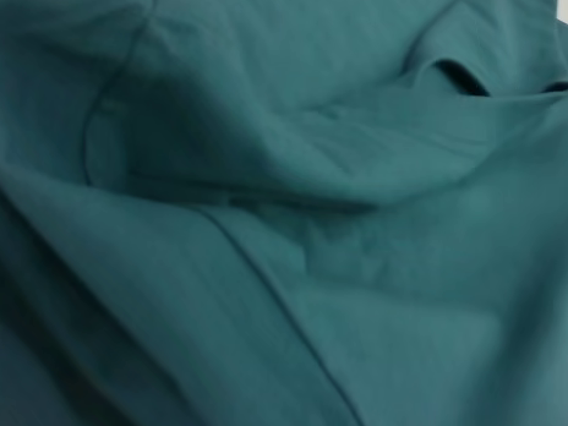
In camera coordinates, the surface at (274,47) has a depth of 35.2 cm.
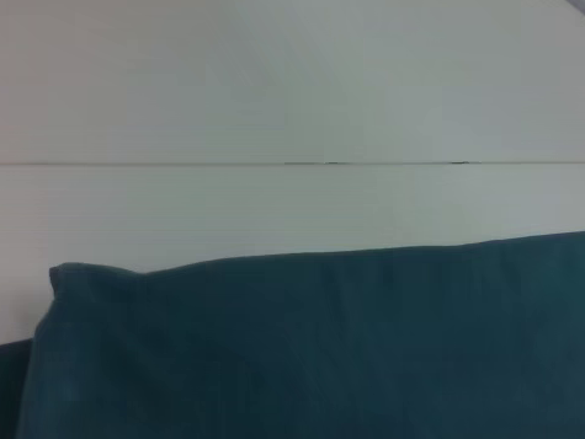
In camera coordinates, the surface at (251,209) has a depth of 38.7 cm.
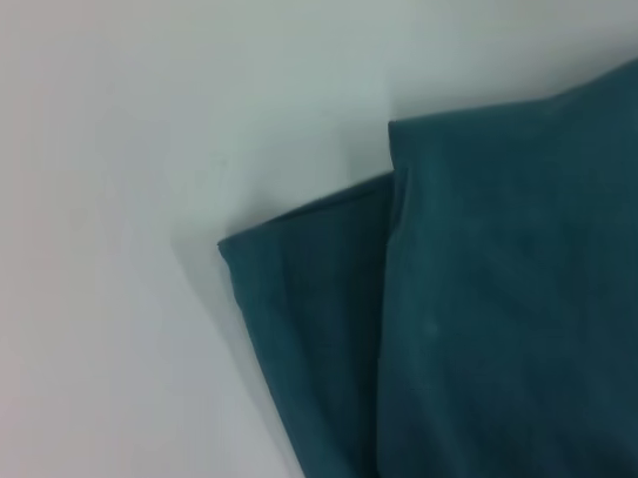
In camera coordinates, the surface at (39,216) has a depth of 21.5 cm.
